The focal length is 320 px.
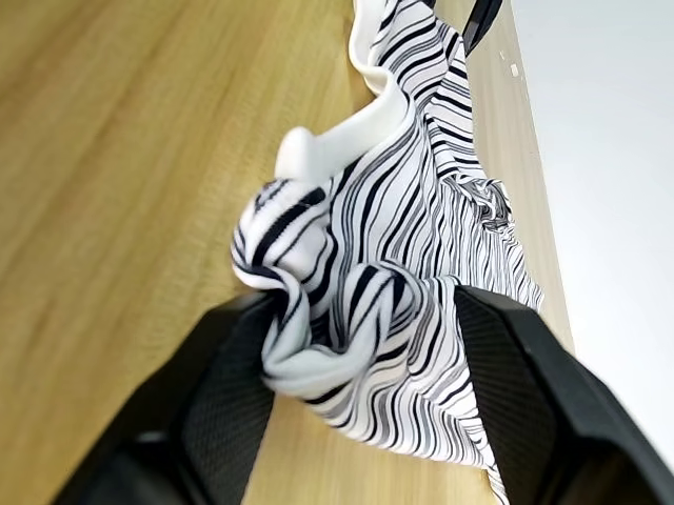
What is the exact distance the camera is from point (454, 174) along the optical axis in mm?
226

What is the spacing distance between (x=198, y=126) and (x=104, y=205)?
0.04 m

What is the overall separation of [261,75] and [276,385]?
0.419 feet

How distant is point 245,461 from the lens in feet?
0.24

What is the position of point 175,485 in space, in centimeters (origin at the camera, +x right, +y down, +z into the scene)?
(-2.9, 3.8, 5.6)

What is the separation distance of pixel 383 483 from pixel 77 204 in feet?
0.56

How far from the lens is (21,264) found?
0.267ft

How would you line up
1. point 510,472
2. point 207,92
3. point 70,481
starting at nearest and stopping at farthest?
point 70,481 → point 510,472 → point 207,92

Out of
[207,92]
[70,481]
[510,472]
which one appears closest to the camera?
[70,481]

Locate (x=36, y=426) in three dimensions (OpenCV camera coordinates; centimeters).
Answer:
(-7.9, 4.0, 8.1)

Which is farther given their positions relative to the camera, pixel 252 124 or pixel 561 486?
pixel 252 124

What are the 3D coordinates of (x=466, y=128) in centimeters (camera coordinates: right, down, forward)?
(9.3, -10.5, 23.9)

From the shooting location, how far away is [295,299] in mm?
85

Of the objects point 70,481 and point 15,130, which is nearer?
point 70,481

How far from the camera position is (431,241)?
17.2 cm

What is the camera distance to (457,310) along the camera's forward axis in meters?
0.09

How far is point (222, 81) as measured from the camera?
0.12 m

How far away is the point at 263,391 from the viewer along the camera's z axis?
79 mm

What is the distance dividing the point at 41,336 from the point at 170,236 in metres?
0.04

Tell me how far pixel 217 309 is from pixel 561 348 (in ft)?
0.24

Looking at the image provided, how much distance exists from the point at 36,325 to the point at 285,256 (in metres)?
0.07

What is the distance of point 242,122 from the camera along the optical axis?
4.91 inches

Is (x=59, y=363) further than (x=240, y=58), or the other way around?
(x=240, y=58)
